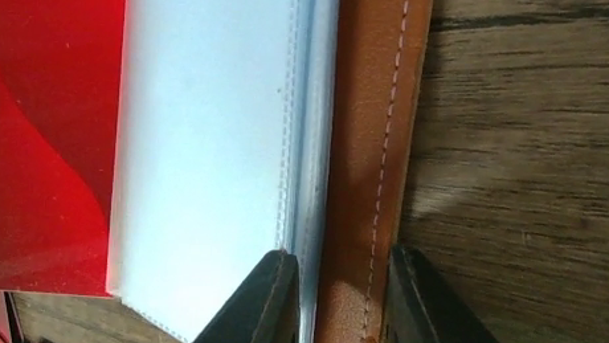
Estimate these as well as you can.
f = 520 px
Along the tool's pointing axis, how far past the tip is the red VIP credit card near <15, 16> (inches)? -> 1.6
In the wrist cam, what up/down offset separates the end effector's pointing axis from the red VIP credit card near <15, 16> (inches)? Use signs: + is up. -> +1.5
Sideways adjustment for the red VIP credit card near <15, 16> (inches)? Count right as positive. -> -3.0
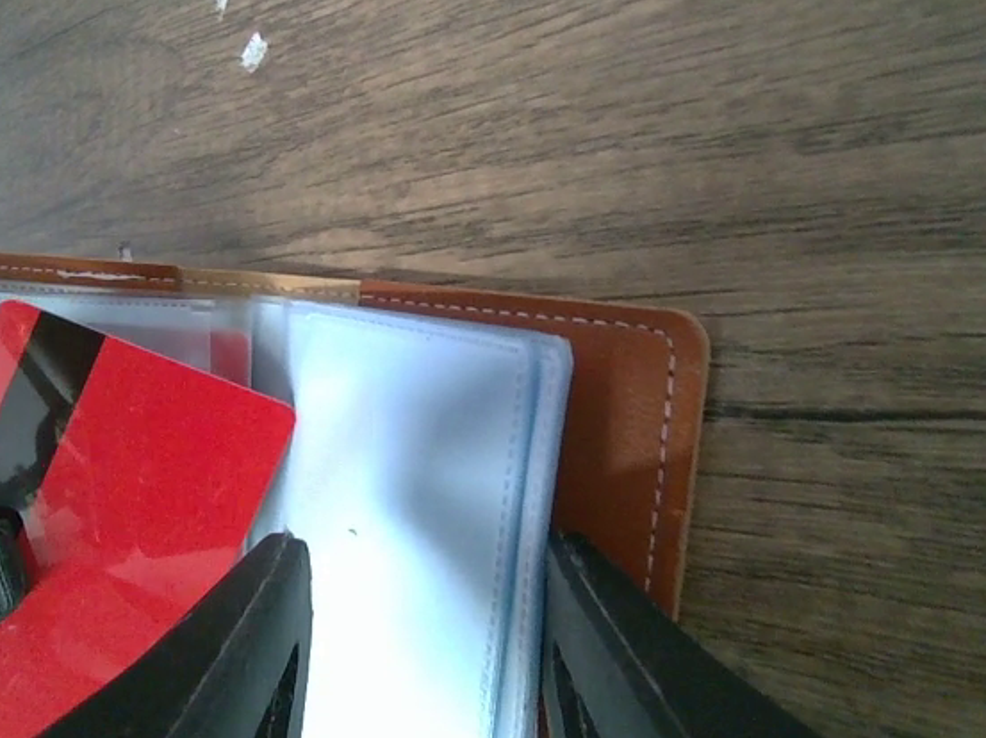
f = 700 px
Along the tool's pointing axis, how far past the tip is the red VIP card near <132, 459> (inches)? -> 1.0
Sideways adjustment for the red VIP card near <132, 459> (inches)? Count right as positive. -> -2.0
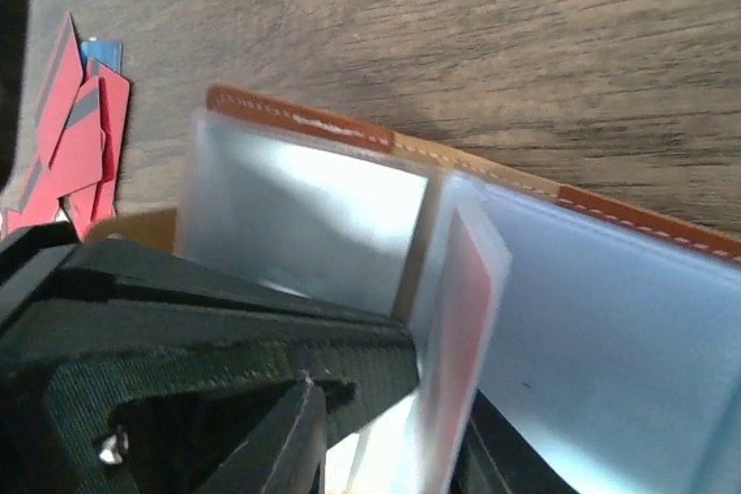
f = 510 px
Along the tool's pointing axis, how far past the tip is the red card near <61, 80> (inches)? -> 9.1
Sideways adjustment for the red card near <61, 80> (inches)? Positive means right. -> -7.4
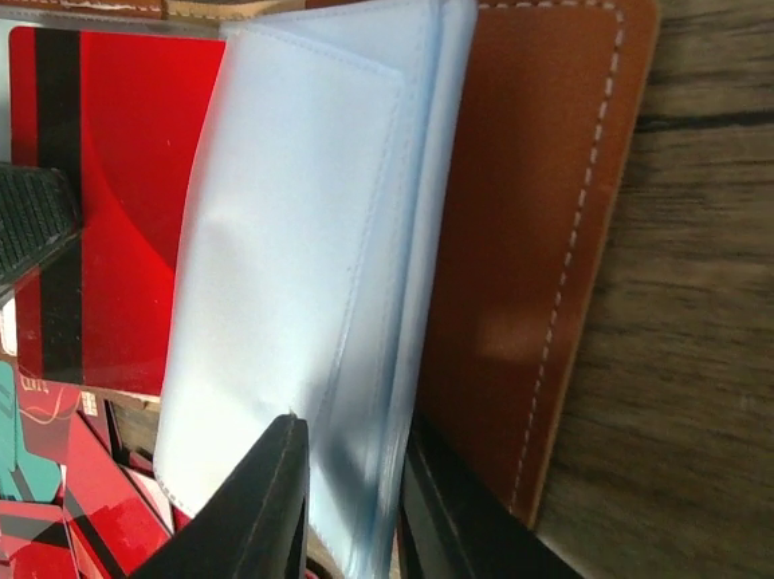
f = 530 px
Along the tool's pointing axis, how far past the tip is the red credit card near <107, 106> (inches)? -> 1.9
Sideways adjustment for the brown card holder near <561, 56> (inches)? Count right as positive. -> +1.1
